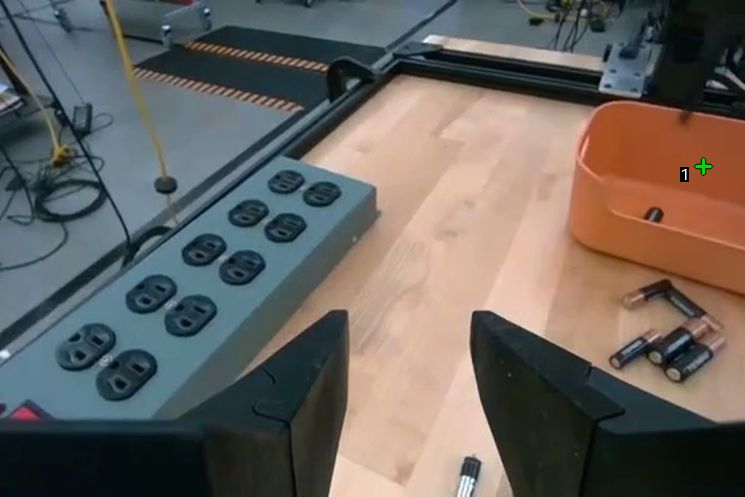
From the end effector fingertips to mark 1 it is 16.6 inches.
